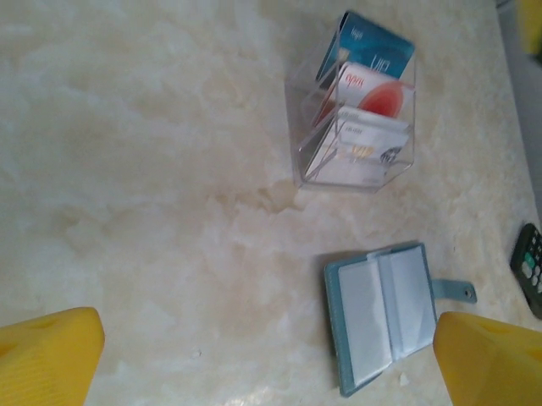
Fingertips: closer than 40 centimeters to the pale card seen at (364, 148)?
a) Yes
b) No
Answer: a
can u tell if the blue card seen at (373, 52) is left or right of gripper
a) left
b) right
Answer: b
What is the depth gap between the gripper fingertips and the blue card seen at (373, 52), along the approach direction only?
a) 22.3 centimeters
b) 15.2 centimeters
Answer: a
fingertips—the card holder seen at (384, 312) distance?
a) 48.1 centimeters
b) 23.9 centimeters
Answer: b
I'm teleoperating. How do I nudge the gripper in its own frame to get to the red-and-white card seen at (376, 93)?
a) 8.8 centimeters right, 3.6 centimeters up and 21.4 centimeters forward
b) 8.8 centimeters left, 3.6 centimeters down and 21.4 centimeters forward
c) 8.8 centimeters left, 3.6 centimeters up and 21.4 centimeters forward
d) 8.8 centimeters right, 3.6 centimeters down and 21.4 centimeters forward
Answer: a
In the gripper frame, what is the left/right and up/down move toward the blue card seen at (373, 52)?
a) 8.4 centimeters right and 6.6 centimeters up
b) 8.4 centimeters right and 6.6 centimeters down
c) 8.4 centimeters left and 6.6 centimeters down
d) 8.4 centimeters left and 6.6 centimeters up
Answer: a
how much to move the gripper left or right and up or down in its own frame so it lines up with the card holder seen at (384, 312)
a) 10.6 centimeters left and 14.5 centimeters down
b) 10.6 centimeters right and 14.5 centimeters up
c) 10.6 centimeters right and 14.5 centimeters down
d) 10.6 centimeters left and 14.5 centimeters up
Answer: c
